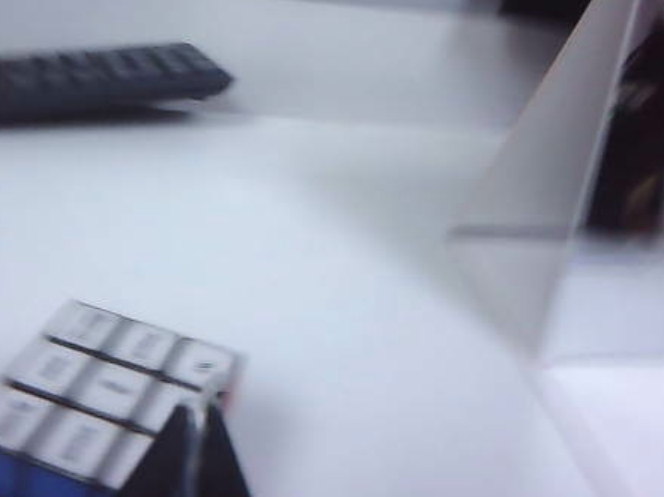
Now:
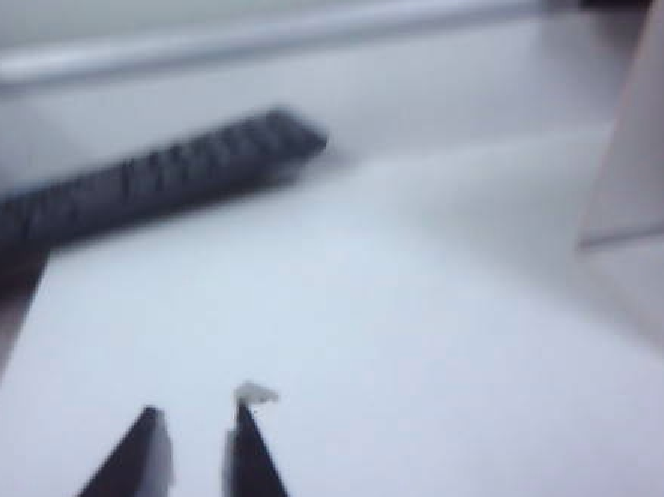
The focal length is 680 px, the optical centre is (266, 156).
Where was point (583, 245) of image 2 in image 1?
[456, 236]
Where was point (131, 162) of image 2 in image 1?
[11, 60]
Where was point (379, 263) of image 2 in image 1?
[261, 215]
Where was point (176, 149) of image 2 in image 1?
[68, 54]
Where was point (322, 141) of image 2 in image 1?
[230, 80]
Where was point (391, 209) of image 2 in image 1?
[282, 166]
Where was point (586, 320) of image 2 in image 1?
[450, 304]
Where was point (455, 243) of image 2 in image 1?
[339, 211]
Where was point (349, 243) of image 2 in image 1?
[234, 190]
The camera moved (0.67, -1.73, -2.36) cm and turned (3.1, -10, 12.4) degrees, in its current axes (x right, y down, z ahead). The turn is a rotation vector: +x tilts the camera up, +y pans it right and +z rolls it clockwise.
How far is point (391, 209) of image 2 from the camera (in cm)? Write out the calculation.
In image 1: (282, 166)
Lens distortion: small
Without the rotation = (282, 166) rotated by (-3.1, 10, -12.4) degrees = (408, 186)
Disparity in y = 186 − 209 = -23 px
Pixels from centre = 186 − 156 = 30 px
Depth = (focal length × move down − pixels from centre × move ahead) ÷ disparity = (680 × (-1.73) − 30 × (-2.36)) ÷ (-23) = (-1176.4 − (-70.8)) ÷ (-23) = -1105.6 ÷ (-23) = 48.1 cm
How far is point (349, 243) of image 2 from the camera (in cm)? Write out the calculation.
In image 1: (234, 190)
Lens distortion: small
Without the rotation = (234, 190) rotated by (-3.1, 10, -12.4) degrees = (365, 220)
Disparity in y = 220 − 243 = -23 px
Pixels from centre = 220 − 156 = 64 px
Depth = (focal length × move down − pixels from centre × move ahead) ÷ disparity = (680 × (-1.73) − 64 × (-2.36)) ÷ (-23) = (-1176.4 − (-151.04)) ÷ (-23) = -1025.36 ÷ (-23) = 44.6 cm
